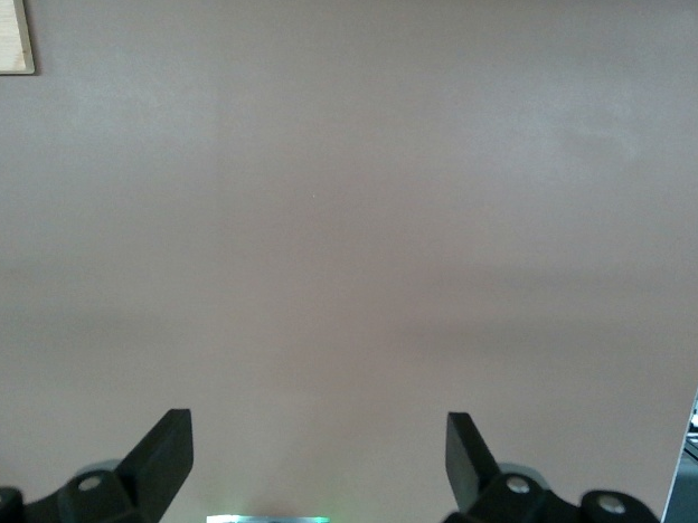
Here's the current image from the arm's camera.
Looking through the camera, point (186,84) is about 55 cm away.
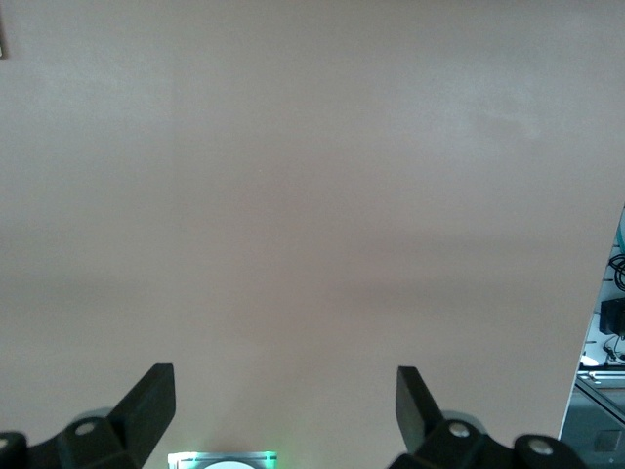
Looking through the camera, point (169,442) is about 68 cm away.
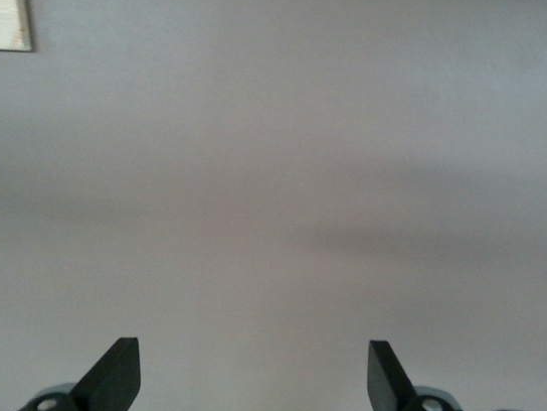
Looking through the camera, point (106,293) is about 59 cm away.
